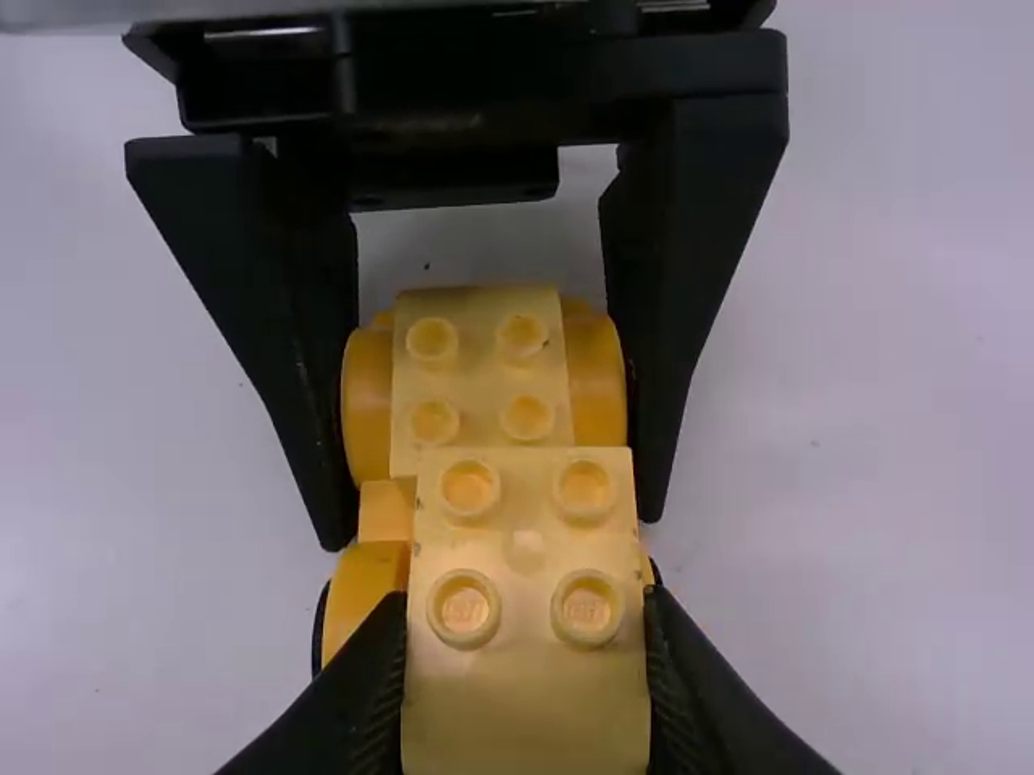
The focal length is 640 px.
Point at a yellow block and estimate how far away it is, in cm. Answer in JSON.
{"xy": [525, 662], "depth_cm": 8.4}
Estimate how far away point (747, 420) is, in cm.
15.1
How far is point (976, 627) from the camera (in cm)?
13.0
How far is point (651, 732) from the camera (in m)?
0.081
